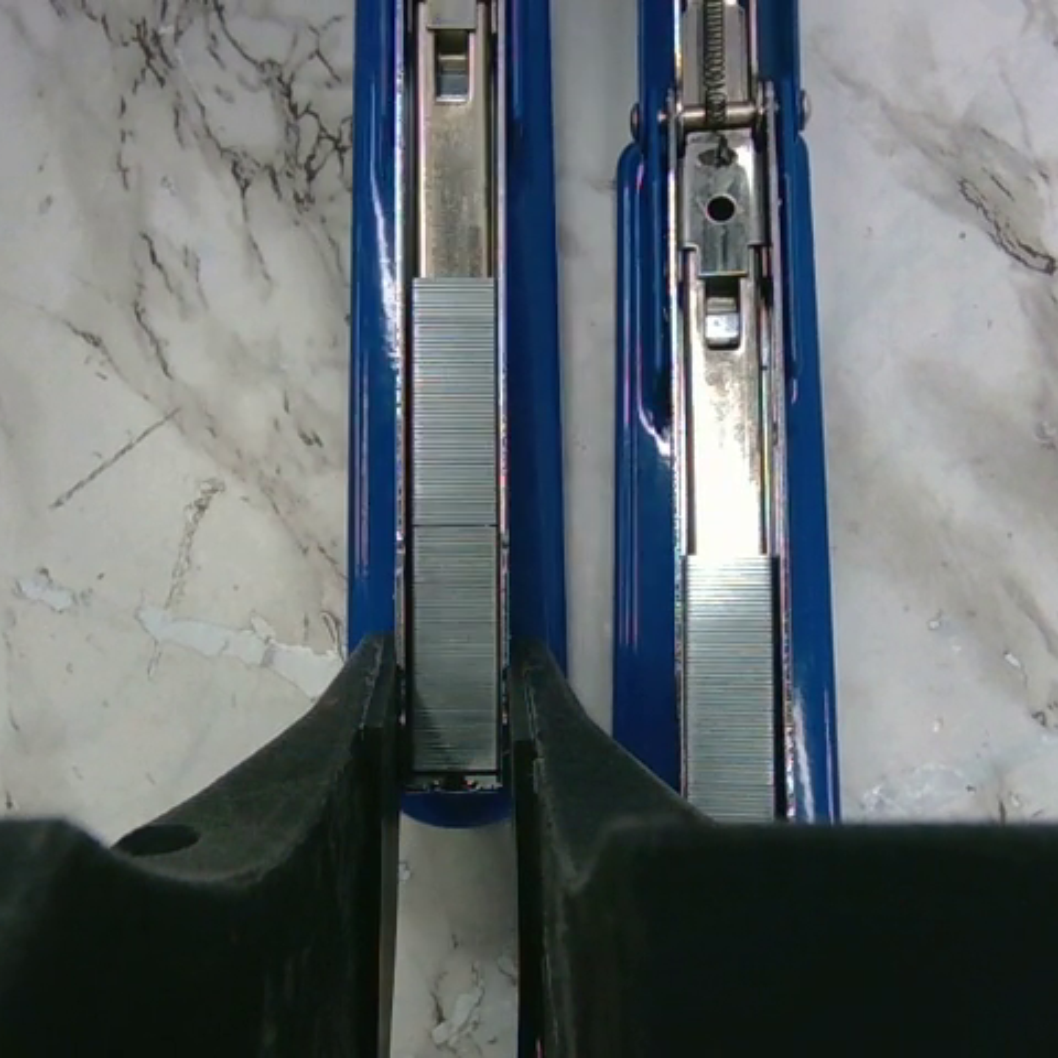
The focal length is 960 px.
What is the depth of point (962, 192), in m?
0.16
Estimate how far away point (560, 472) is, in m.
0.17
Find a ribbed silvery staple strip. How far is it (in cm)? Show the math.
Pixel: (730, 717)
Edges: (682, 688), (774, 688)
Span in pixels = 774 - 682 = 92 px
Real span ≈ 1.2 cm
Distance from the camera = focal length × real span / span in pixels = 960 × 1.2 / 92 = 12.5 cm
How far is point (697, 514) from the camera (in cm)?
12.9
